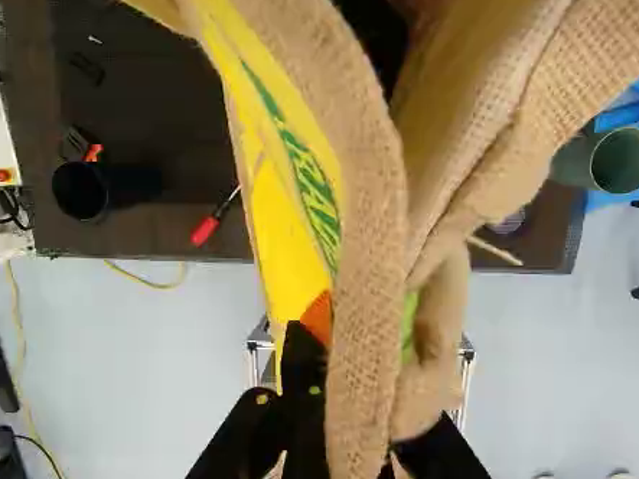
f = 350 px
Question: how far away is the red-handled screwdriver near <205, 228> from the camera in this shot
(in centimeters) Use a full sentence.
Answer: The red-handled screwdriver near <205, 228> appears at a camera distance of 67.1 cm.

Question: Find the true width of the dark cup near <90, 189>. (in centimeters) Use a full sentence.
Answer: To grasp the dark cup near <90, 189>, the gripper must open about 7.3 cm.

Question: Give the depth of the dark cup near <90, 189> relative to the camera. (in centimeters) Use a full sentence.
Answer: From where the picture was taken, the dark cup near <90, 189> is about 55.9 cm away.

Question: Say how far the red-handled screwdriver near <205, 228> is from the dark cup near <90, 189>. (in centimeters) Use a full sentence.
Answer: The segment joining the red-handled screwdriver near <205, 228> and the dark cup near <90, 189> has a length of 19.3 cm.

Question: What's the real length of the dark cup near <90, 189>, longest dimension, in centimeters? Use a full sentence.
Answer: Measured end to end, the dark cup near <90, 189> is approximately 17.8 cm.

